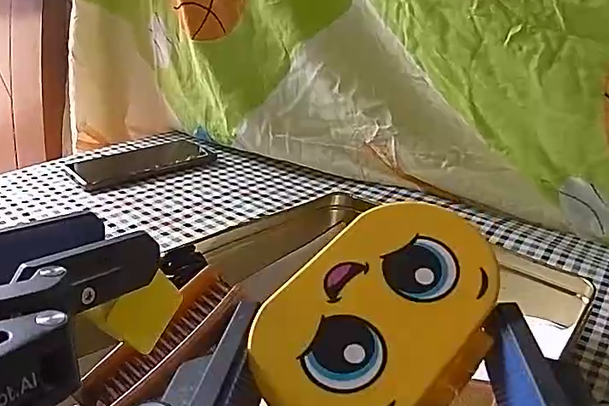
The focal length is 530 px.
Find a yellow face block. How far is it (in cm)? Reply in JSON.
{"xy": [367, 344], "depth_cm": 10.0}
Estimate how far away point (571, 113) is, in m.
0.408
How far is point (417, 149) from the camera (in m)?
0.505
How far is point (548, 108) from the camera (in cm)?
41.8
